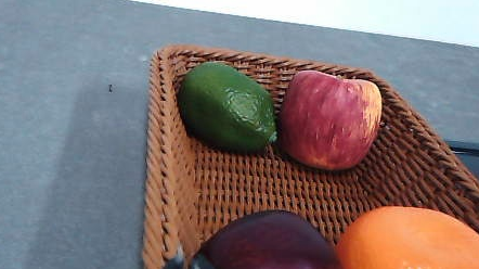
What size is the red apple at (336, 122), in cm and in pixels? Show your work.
Real span ≈ 6.9 cm
Edge pixels: (280, 112), (378, 130)
Apparent span = sqrt((378 - 280)^2 + (130 - 112)^2) = 100 px
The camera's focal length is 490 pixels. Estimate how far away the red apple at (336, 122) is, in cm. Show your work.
Depth = focal length * real span / apparent span = 490 * 6.9 / 100 = 33.8 cm
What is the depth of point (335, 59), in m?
0.64
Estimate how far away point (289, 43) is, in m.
0.66
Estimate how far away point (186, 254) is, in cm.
24.4
